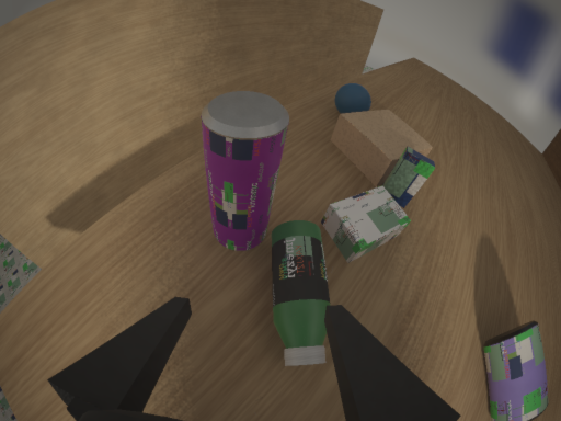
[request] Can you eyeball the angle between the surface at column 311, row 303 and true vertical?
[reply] 85°
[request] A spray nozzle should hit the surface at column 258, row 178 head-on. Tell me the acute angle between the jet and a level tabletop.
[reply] 0°
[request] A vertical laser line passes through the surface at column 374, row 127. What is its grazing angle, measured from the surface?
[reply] 90°
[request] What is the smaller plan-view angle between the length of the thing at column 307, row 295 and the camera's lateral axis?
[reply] 88°
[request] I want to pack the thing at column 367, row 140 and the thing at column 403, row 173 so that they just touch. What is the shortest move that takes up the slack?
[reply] 0.5 cm
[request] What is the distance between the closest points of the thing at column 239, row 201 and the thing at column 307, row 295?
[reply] 0.6 cm
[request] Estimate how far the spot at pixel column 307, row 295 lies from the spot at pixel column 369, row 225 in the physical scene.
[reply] 10.3 cm
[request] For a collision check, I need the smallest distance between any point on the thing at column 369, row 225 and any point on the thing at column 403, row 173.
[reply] 2.1 cm
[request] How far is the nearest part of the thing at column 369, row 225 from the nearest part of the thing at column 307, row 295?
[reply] 2.3 cm
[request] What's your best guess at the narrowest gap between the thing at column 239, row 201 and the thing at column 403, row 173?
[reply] 15.8 cm
